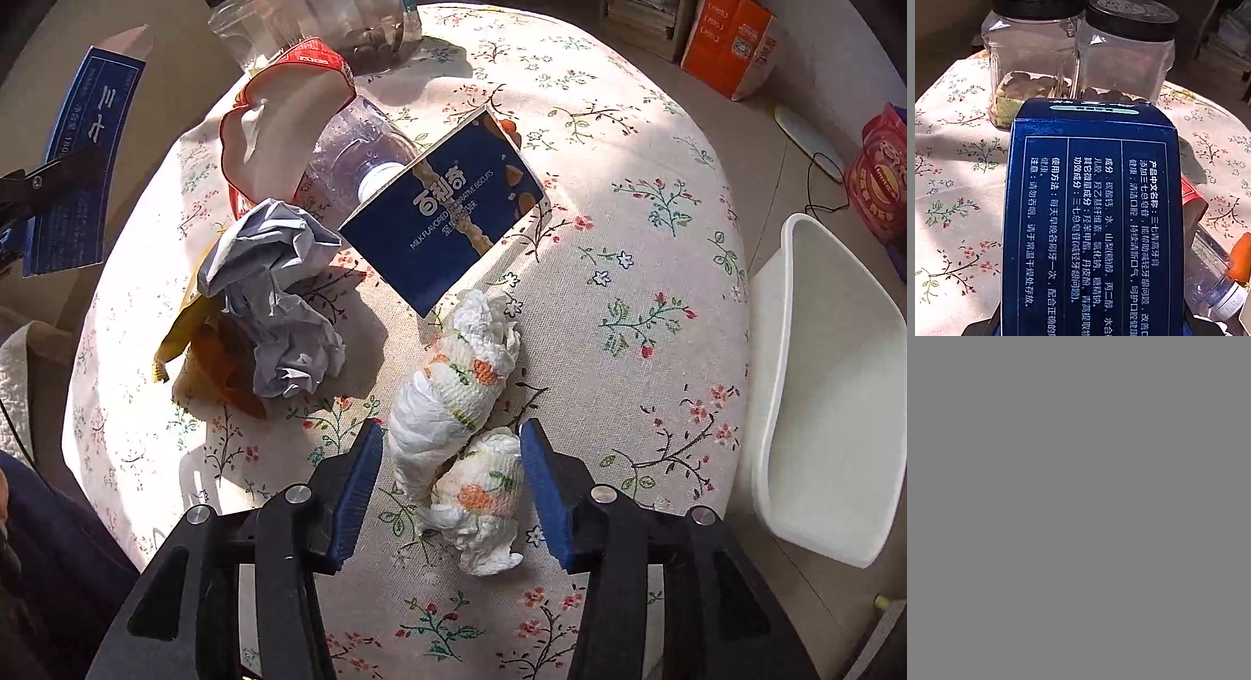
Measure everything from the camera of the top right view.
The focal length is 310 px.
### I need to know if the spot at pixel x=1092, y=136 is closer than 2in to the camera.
no

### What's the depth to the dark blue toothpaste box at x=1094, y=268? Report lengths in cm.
8.6cm

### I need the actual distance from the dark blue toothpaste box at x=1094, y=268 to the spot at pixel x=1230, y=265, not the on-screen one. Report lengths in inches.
7.5in

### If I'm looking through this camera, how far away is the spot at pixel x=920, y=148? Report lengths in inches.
13.0in

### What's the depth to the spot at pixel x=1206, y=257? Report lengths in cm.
22.7cm

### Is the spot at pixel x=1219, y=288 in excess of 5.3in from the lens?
yes

